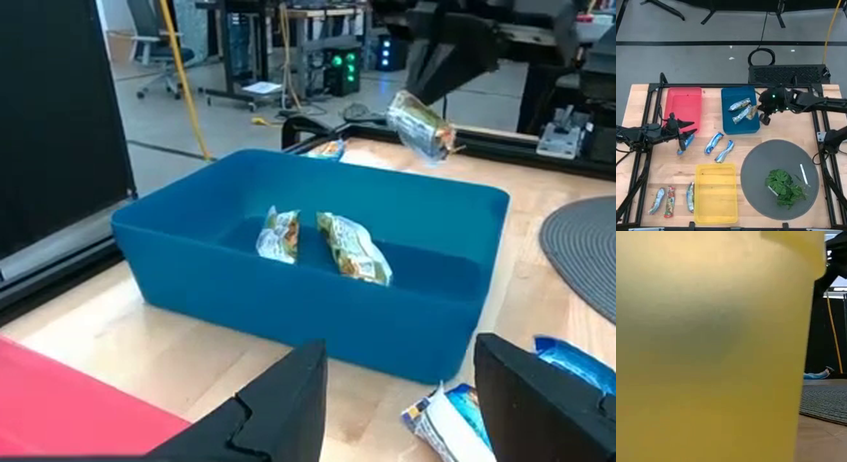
the blue-and-white bar seen at (457, 437) vertical displacement from gripper boresight, wrist camera:
100 millimetres down
camera depth of the blue-and-white bar seen at (457, 437):
229 millimetres
the blue-and-white bar seen at (457, 437) lateral displacement from the gripper axis:
40 millimetres to the right
